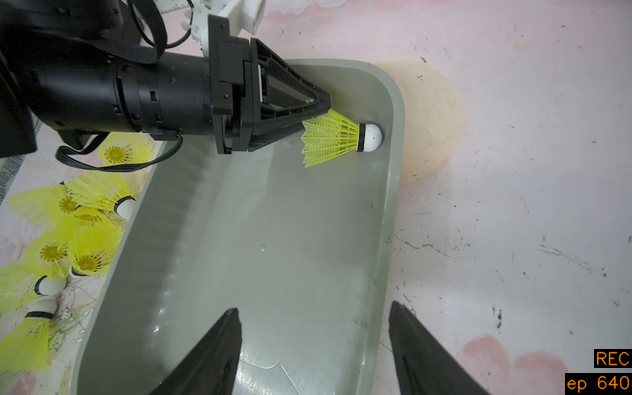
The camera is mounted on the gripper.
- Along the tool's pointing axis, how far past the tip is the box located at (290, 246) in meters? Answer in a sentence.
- The approach-axis offset between the TCP and the box located at (290, 246) is 0.122 metres.
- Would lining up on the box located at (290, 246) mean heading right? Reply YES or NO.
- NO.
